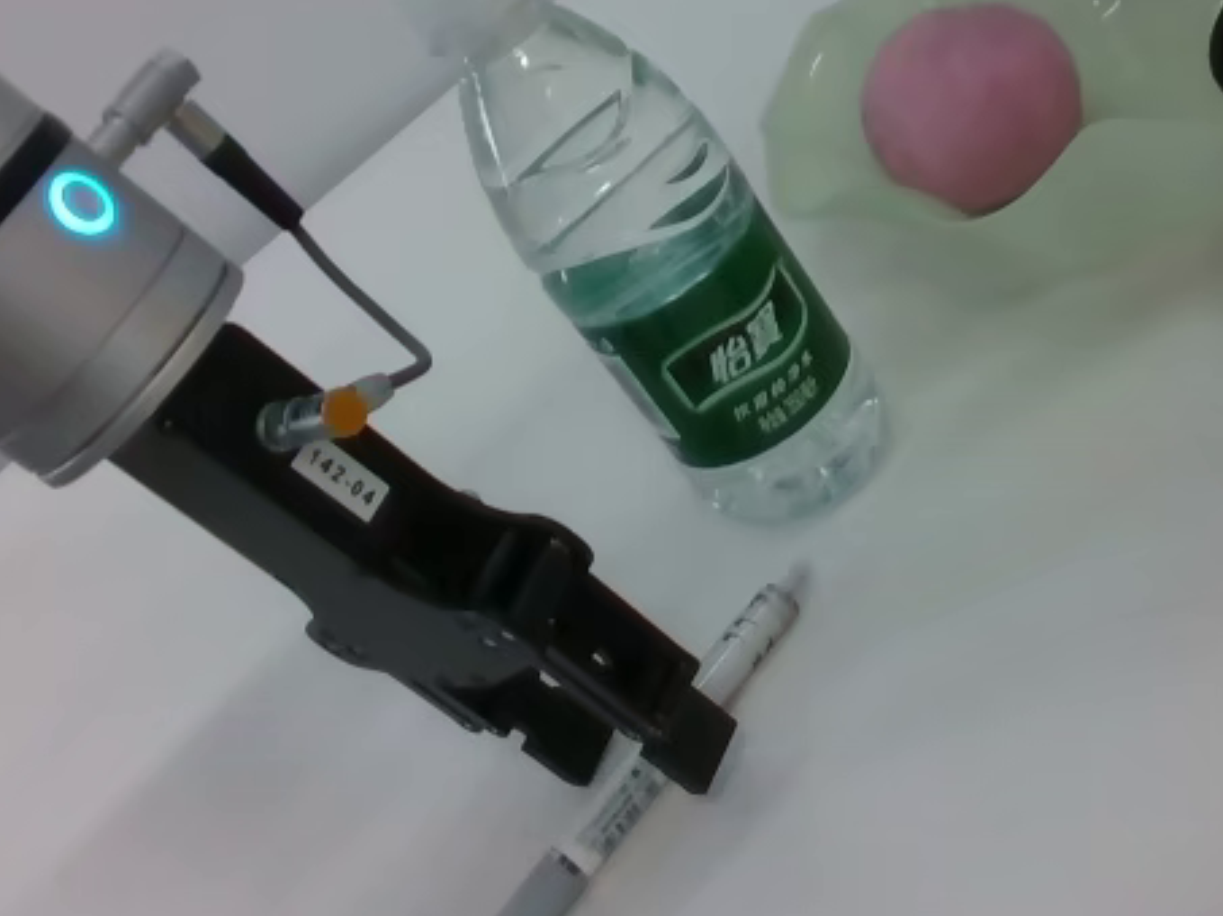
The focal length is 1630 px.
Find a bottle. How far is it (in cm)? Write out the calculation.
Position in the image: (616, 187)
Endpoints: (547, 287), (728, 151)
Size in pixels = √((728 − 547)² + (287 − 151)²) = 226 px
Real size ≈ 5.7 cm
Depth = focal length × real size / size in pixels = 1630 × 5.7 / 226 = 41.1 cm
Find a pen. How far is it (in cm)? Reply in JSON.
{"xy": [544, 898], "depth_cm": 38.1}
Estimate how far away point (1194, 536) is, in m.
0.371
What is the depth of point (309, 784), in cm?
47.6
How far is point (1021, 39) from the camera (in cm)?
48.6
